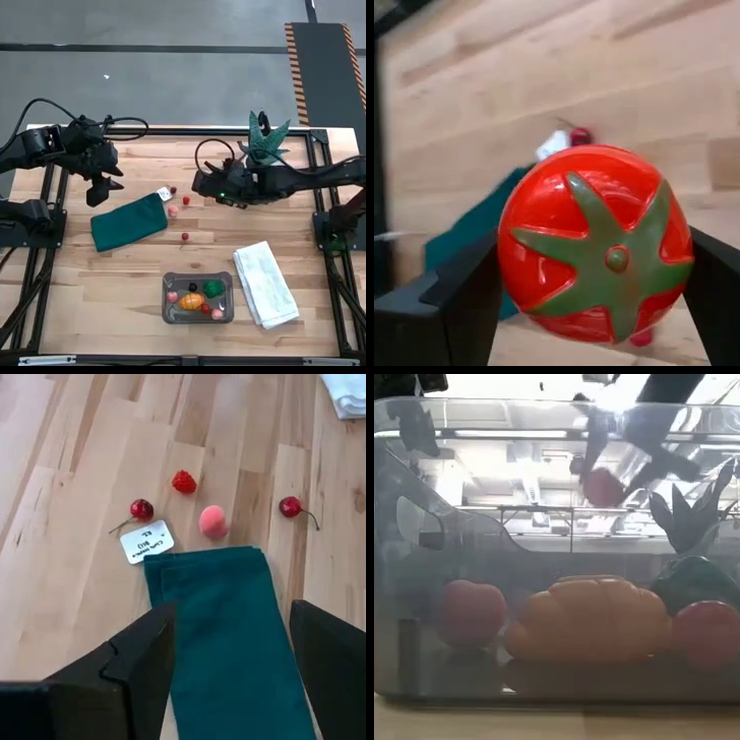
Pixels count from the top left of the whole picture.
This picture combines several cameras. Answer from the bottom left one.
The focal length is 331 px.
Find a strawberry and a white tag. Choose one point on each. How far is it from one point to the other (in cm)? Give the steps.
Strawberry: pixel (183, 480), depth: about 35.5 cm
White tag: pixel (147, 542), depth: about 34.5 cm
Gap in the image plane: about 7.7 cm
Depth gap = 35.5 - 34.5 = 1.0 cm
Total distance = sqrt(gap in the image plane^2 + depth gap^2) = sqrt(7.7^2 + 1.0^2) = 7.8 cm
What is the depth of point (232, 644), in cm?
31.9
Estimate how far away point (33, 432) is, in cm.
36.9
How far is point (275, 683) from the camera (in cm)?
31.2
